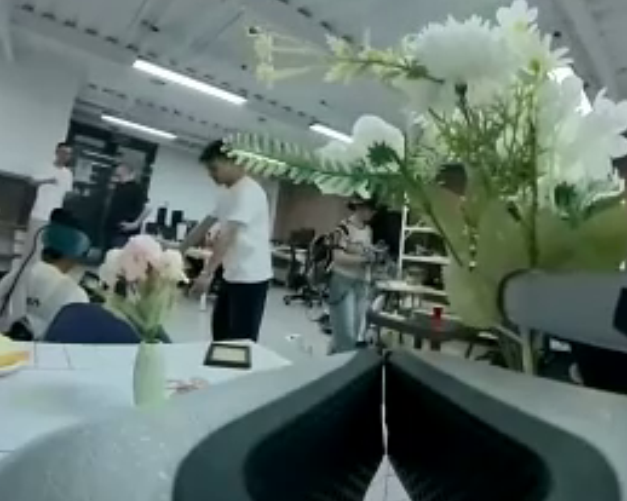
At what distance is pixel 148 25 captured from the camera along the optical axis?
3071 millimetres

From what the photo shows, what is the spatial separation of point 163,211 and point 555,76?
532.5 centimetres

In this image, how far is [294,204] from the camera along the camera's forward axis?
5681 millimetres

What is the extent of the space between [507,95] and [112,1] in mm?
3832

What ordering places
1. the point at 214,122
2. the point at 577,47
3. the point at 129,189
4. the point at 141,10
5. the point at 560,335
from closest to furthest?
the point at 560,335
the point at 577,47
the point at 141,10
the point at 129,189
the point at 214,122

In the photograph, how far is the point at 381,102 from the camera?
13.029ft

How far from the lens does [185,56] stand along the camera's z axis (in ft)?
12.068

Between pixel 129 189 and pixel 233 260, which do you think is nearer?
pixel 233 260

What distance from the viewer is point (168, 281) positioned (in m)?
0.649

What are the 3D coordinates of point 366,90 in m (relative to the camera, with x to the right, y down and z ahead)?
(0.559, -1.768, 3.755)

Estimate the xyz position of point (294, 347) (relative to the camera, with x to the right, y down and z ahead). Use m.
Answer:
(-0.207, 0.989, 3.811)

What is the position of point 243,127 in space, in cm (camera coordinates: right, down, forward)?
(-105.7, -175.4, 512.6)

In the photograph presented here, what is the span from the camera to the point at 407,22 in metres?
2.480

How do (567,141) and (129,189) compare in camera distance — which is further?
(129,189)

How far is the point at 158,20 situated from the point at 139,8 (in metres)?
0.219

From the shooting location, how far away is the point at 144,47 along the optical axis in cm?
353.5

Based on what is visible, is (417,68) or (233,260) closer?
(417,68)

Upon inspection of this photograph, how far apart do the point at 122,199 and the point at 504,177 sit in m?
5.004

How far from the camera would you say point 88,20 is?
308.8 centimetres

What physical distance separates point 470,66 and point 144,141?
18.597ft

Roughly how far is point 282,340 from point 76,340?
10.294 ft

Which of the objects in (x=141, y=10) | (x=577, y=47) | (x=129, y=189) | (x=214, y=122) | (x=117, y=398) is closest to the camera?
(x=117, y=398)

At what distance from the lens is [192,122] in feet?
16.767
